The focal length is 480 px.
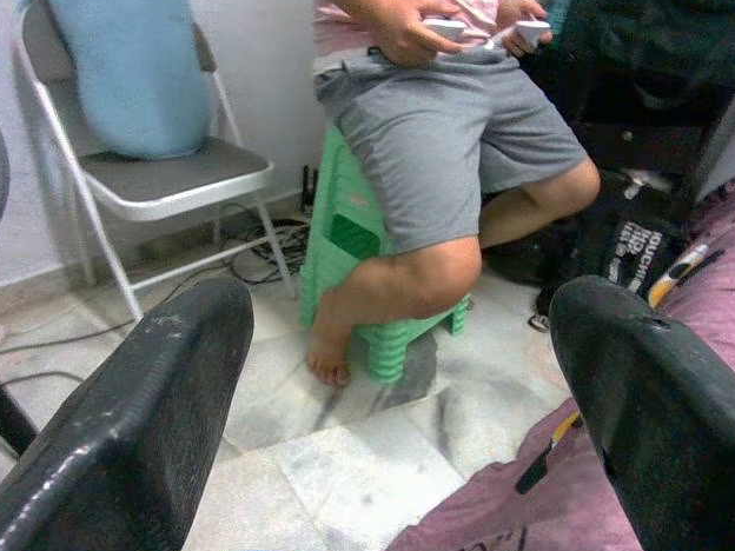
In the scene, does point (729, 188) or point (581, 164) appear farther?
point (729, 188)

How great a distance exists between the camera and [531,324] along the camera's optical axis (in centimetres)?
126.9

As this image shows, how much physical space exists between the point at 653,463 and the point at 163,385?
69 mm

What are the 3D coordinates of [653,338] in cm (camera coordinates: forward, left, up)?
(7.0, -4.2, -0.9)

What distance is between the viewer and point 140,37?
1.02m

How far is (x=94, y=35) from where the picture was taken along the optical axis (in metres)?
0.97

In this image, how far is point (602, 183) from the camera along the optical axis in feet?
3.96

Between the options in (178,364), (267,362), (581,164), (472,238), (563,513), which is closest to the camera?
(178,364)

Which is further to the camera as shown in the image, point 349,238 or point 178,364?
point 349,238

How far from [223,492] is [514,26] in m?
1.01

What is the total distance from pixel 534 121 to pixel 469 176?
258 millimetres

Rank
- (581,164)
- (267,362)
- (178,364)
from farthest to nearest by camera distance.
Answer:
(267,362) > (581,164) > (178,364)

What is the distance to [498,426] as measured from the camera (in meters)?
1.01

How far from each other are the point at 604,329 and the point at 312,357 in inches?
40.81

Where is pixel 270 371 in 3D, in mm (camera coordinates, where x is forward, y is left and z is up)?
(1105, 223, -221)

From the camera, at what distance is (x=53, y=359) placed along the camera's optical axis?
3.555 ft

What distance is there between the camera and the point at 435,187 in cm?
71.0

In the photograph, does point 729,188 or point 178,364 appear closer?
point 178,364

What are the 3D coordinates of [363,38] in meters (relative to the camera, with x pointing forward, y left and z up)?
(0.780, 0.007, 0.387)

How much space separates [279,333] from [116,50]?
28.23 inches

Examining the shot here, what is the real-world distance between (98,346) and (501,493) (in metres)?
0.94

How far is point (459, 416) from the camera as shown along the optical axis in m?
1.02

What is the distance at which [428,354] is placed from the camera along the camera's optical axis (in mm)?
1164
